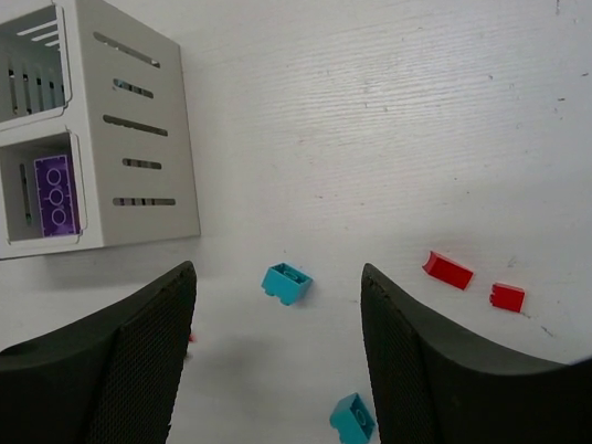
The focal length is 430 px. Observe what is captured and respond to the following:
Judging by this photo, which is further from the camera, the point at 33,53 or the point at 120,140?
the point at 33,53

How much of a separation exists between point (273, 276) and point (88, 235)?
14.5 centimetres

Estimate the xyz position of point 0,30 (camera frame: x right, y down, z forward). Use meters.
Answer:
(-0.231, -0.150, 0.334)

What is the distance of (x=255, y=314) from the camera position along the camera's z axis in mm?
406

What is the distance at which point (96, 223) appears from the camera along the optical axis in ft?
0.996

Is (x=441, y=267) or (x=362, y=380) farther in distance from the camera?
(x=362, y=380)

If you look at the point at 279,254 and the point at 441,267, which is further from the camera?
the point at 279,254

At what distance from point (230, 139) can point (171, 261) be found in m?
0.136

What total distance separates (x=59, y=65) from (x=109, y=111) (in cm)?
12.0

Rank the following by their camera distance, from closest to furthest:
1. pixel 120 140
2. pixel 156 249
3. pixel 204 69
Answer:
pixel 120 140
pixel 204 69
pixel 156 249

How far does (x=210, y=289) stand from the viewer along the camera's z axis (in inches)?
16.62

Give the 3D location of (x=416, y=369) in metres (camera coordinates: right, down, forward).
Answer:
(0.022, 0.027, 0.079)

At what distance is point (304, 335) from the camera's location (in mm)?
390

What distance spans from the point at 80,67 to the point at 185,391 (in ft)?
1.031

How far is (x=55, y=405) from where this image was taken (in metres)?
0.062

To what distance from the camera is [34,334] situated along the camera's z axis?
509mm

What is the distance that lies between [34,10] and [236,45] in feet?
0.533

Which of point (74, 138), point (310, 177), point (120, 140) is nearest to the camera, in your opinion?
point (74, 138)

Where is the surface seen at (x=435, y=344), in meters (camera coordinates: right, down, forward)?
(0.026, 0.023, 0.081)

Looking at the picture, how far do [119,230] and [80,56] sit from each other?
0.126 m

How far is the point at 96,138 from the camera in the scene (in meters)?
0.308

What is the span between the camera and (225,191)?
16.22 inches

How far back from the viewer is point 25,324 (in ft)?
1.683
